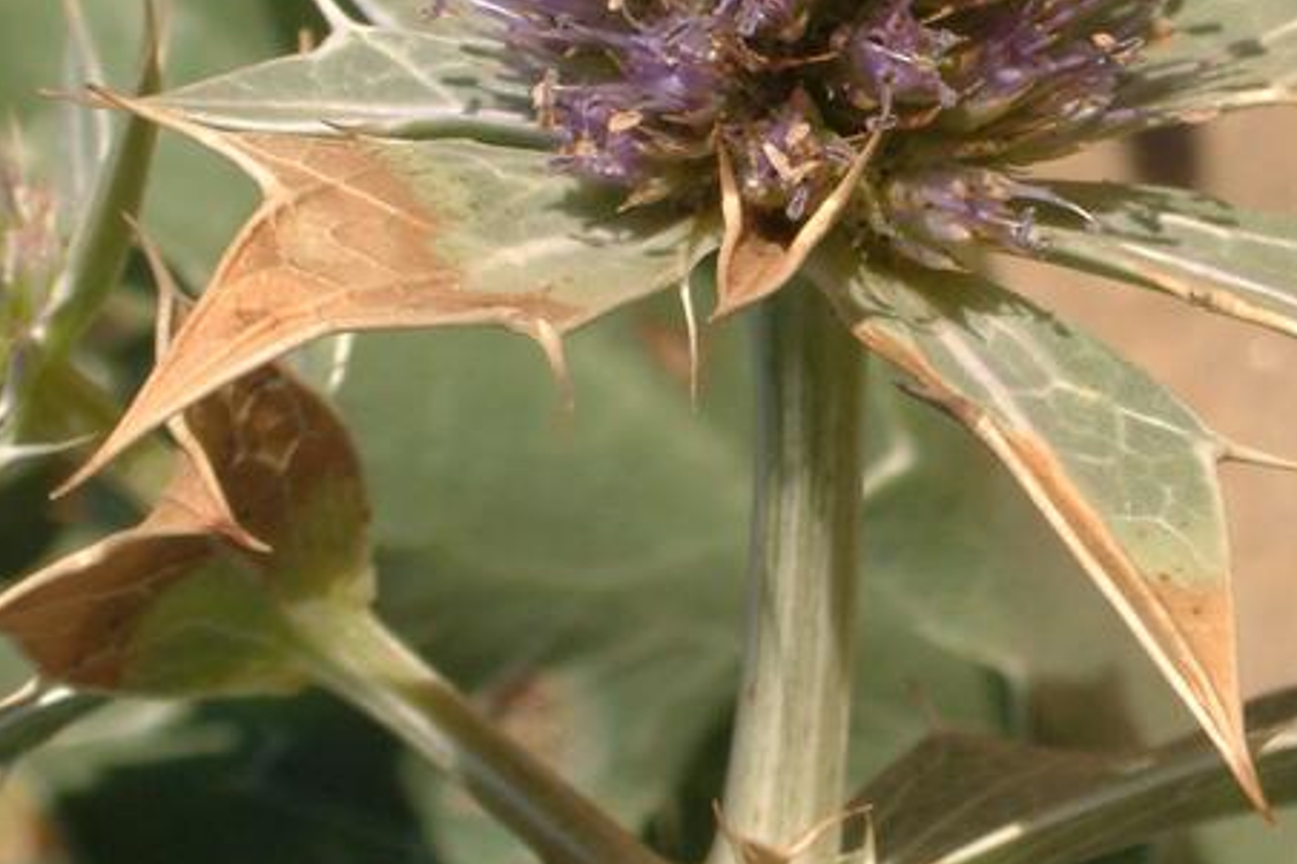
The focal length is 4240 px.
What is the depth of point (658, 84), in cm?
13.8
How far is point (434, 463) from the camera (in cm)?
18.5
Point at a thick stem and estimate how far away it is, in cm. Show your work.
Location: (796, 575)
Edge pixels: (784, 845), (807, 288)
Apparent size = sqrt((807 - 784)^2 + (845 - 288)^2) = 557 px
Actual size ≈ 1.9 cm
Depth = focal length * actual size / apparent size = 4240 * 1.9 / 557 = 14.5 cm
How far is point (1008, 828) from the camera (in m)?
0.142
